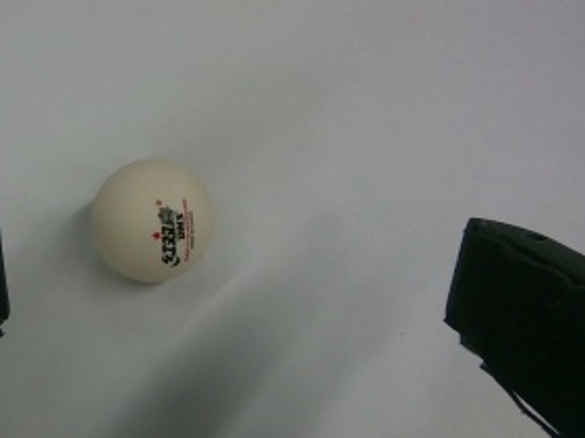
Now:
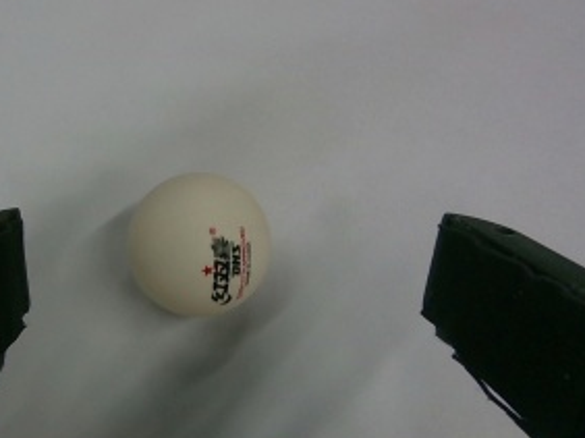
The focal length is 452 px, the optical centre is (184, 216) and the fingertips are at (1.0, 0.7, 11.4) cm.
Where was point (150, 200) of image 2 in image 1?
[107, 185]
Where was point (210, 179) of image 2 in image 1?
[157, 163]
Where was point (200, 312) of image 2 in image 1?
[157, 275]
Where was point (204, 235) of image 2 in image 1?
[152, 207]
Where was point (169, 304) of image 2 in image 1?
[129, 270]
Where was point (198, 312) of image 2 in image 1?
[155, 275]
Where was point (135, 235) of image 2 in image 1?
[96, 216]
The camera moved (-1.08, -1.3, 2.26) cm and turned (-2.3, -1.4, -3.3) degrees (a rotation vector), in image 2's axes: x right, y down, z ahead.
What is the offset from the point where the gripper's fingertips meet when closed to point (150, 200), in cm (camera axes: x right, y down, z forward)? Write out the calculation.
Same point in image 1: (107, 185)
Lens distortion: small
With the camera's turn undone = (107, 185) rotated by (2.3, 1.4, 3.3) degrees = (120, 163)
Shift in y = 163 - 200 = -37 px
Pixels from centre = 163 - 216 = -53 px
Depth = (focal length * move down - pixels from centre * move ahead) / shift = (452 * (-1.3) - (-53) * 2.26) / (-37) = (-587.6 - (-119.78)) / (-37) = -467.82 / (-37) = 12.6 cm
Right of the camera = (x - centre x) * depth / focal length = (150 - 184) * 12.6 / 452 = -0.9 cm
Down from the camera = (y - centre y) * depth / focal length = (200 - 216) * 12.6 / 452 = -0.4 cm
From the fingertips = (right, down, depth) - fingertips = (-0.9, -0.4, 12.6) - (1.0, 0.7, 11.4) = (-1.9, -1.1, 1.2) cm
Is that point where the fingertips would close? no
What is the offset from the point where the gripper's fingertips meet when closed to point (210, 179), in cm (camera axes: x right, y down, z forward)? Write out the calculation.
Same point in image 1: (157, 163)
Lens distortion: small
With the camera's turn undone = (157, 163) rotated by (2.3, 1.4, 3.3) degrees = (172, 143)
Shift in x = 172 - 210 = -38 px
Pixels from centre = 172 - 184 = -12 px
Depth = (focal length * move right - pixels from centre * move ahead) / shift = (452 * (-1.08) - (-12) * 2.26) / (-38) = (-488.16 - (-27.12)) / (-38) = -461.04 / (-38) = 12.1 cm
Right of the camera = (x - centre x) * depth / focal length = (210 - 184) * 12.1 / 452 = 0.7 cm
Down from the camera = (y - centre y) * depth / focal length = (179 - 216) * 12.1 / 452 = -1.0 cm
From the fingertips = (right, down, depth) - fingertips = (0.7, -1.0, 12.1) - (1.0, 0.7, 11.4) = (-0.3, -1.7, 0.7) cm
Is that point where the fingertips would close? maybe
